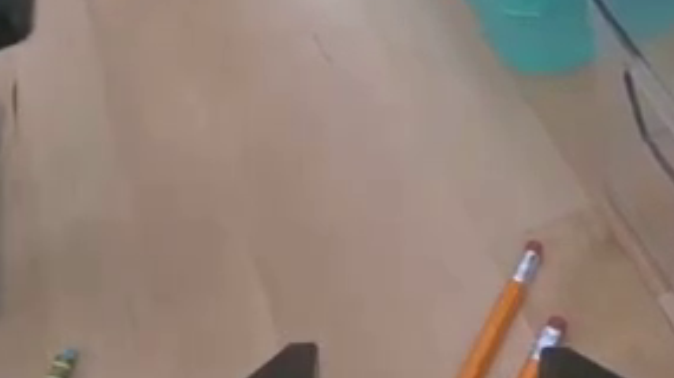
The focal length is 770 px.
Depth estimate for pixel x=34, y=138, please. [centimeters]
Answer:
40.9 cm
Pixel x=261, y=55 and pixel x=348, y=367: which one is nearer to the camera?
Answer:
pixel x=348, y=367
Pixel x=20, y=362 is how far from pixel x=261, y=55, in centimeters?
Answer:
18.9 cm
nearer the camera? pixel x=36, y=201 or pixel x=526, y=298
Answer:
pixel x=526, y=298
